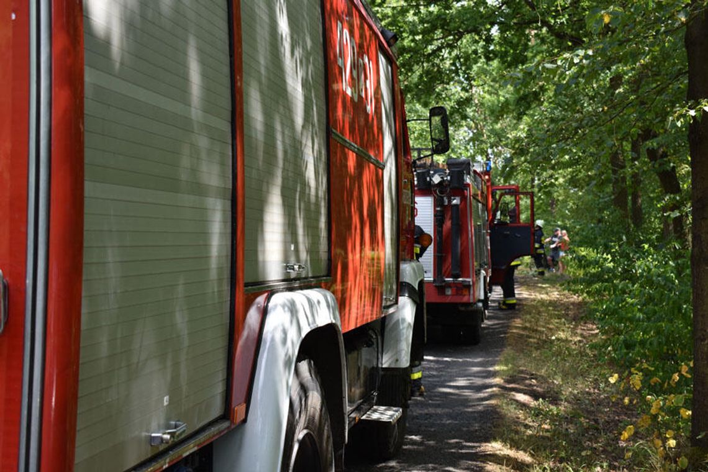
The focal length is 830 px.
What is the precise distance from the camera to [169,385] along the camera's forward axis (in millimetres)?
2320

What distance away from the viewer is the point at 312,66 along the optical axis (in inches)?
154

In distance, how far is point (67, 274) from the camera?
1.78 metres

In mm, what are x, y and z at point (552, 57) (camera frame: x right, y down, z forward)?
(1326, -1193, 5566)

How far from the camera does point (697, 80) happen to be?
5.50m

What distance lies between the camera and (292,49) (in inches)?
143

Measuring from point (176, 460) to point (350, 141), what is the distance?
262cm

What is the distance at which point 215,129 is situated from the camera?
2.68 m

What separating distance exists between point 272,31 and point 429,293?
9.71 m

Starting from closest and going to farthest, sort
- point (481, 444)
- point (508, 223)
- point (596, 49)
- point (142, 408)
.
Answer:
point (142, 408) < point (596, 49) < point (481, 444) < point (508, 223)

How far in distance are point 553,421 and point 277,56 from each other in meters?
5.26

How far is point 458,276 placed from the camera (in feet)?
41.4

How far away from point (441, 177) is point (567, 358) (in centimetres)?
322

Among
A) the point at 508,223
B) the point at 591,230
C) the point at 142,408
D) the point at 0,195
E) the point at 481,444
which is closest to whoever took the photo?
the point at 0,195

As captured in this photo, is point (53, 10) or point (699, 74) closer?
point (53, 10)

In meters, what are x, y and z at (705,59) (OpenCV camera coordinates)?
(2.33, -1.17, 5.52)

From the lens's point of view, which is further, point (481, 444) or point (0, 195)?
point (481, 444)

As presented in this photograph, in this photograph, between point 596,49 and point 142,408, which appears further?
point 596,49

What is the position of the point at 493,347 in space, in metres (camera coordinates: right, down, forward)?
(2.23, 1.79, 13.34)

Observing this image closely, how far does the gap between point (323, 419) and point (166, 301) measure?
1355 millimetres

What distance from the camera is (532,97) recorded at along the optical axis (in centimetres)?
1480

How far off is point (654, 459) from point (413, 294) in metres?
2.14

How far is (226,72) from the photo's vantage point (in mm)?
2801
